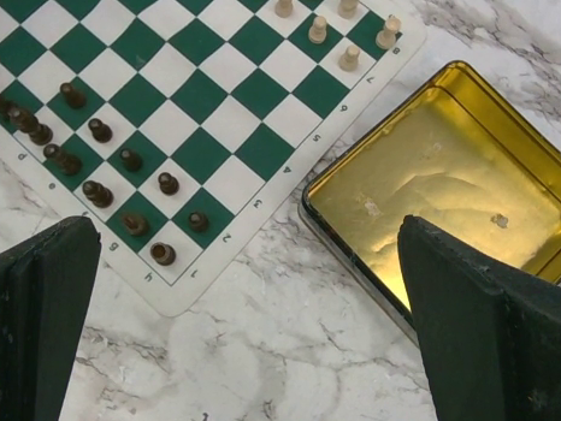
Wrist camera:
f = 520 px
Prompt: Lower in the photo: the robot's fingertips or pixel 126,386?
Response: pixel 126,386

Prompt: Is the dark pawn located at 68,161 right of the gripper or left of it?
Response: left

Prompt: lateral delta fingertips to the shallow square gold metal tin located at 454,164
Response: right by 16.4 centimetres

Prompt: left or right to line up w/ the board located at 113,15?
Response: left

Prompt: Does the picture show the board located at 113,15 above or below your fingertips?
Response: above

